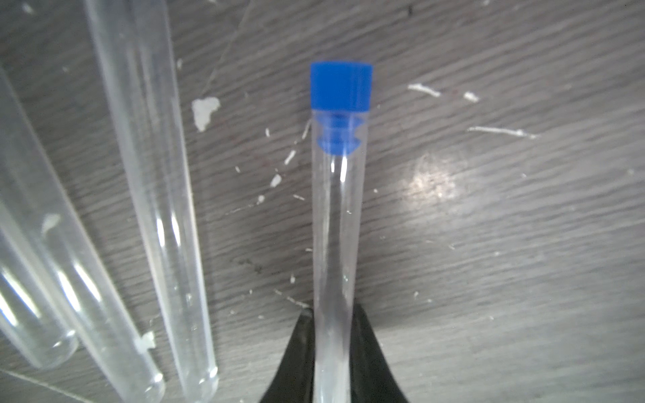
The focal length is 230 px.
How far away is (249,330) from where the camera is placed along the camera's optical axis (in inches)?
3.89

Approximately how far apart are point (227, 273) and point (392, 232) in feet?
0.212

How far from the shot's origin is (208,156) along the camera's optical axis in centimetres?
7.2

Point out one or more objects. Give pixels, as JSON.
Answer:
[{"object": "stopper", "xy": [340, 87]}, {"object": "test tube", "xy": [336, 227]}]

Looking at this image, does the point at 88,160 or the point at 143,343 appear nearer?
the point at 88,160

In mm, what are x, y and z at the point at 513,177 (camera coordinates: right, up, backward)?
(60, 5, -71)

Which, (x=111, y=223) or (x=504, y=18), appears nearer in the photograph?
(x=504, y=18)

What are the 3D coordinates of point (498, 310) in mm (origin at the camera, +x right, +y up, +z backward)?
(70, -44, -92)

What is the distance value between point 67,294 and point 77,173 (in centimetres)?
5.6

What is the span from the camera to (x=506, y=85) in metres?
0.062

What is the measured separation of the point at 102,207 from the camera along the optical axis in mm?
79

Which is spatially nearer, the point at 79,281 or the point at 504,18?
the point at 504,18

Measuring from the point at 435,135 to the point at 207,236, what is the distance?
0.274 feet

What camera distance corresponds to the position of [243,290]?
91 mm

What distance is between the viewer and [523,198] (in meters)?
0.074

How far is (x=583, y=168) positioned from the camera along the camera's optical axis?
0.070m

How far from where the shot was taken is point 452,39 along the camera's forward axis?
0.059 m

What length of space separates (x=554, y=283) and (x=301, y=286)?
0.097 m
